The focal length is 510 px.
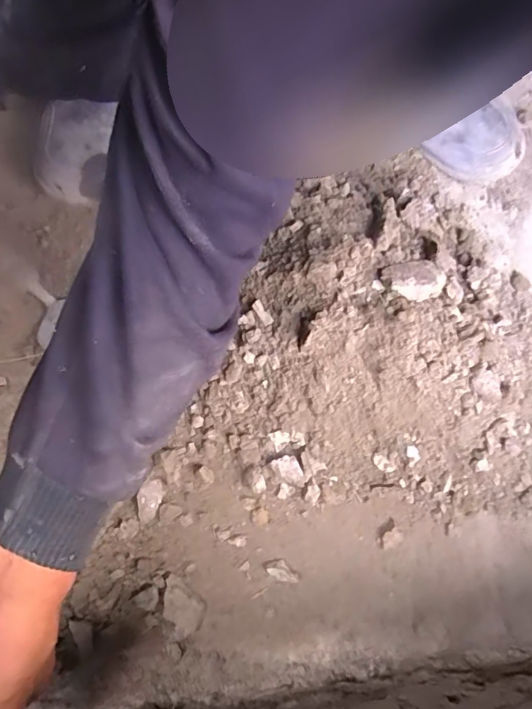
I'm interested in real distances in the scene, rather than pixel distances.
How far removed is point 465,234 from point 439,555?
1.096ft

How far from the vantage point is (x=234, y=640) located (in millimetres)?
452

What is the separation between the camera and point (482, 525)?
487mm

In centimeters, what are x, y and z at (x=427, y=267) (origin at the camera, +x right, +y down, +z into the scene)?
(14.7, -7.9, 46.1)

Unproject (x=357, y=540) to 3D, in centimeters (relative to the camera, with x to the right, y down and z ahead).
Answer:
(8.8, 17.8, 48.5)

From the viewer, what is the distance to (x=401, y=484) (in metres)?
0.480

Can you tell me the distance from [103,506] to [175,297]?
138mm

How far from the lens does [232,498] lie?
0.488m

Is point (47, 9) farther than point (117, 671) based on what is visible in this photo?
No

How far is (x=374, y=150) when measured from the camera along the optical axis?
288mm

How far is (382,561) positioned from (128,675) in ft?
0.817

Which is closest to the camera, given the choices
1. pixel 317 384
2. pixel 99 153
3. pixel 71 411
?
pixel 71 411

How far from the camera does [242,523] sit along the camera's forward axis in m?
0.481

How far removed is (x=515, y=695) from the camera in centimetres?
38.3

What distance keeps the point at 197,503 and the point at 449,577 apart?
0.811 ft

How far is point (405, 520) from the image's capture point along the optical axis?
0.487m

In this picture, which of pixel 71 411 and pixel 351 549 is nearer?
pixel 71 411

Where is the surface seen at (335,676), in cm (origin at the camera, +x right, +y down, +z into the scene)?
(6.2, 28.7, 45.0)

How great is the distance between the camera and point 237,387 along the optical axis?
474 millimetres

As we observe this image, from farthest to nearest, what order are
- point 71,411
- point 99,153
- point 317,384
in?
point 99,153, point 317,384, point 71,411

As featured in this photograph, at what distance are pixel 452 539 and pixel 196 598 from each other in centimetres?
24.7

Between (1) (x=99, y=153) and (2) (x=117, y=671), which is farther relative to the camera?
(1) (x=99, y=153)

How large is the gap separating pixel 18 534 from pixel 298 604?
27.5 cm
